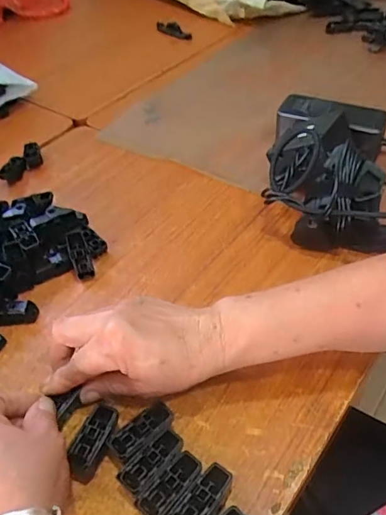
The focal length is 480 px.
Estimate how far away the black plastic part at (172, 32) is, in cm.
88.3
